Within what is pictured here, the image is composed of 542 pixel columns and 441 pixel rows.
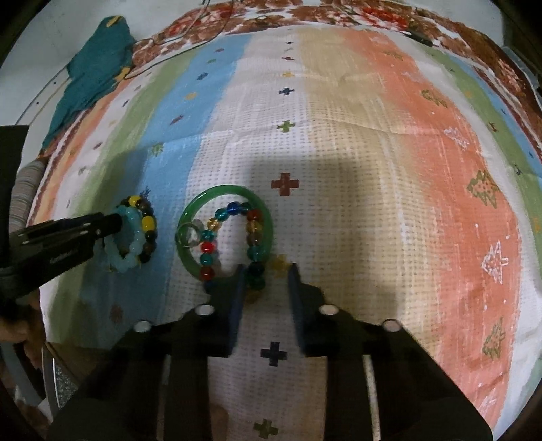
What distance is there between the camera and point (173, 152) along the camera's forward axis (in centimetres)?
19.1

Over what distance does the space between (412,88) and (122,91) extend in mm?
610

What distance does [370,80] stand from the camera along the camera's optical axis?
19.2cm

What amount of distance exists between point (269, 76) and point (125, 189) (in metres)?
0.220

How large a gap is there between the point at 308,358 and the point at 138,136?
0.310m

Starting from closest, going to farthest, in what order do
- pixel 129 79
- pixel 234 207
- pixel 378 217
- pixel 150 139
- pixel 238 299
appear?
1. pixel 238 299
2. pixel 378 217
3. pixel 234 207
4. pixel 150 139
5. pixel 129 79

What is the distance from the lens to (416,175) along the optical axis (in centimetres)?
13.2

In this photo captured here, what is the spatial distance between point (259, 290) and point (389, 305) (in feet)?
0.266

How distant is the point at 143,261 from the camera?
14.7 cm

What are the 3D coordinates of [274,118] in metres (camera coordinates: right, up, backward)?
(0.004, 0.095, -0.178)

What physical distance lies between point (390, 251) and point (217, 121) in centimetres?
19.7

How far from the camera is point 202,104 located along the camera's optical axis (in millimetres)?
220

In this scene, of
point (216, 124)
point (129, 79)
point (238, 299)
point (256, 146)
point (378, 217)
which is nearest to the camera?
point (238, 299)

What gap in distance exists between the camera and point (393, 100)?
0.169 m

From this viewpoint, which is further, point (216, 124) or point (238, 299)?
point (216, 124)

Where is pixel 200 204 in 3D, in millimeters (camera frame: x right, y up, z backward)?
(-55, 13, -155)

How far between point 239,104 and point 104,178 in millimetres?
200

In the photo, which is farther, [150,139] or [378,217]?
[150,139]

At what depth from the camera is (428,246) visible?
0.112m

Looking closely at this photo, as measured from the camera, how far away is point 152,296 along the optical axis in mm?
136

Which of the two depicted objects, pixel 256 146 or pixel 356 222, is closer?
pixel 356 222

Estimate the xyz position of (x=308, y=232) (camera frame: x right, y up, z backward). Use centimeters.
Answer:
(2.4, -0.7, -13.2)

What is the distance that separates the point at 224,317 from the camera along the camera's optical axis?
0.073 m
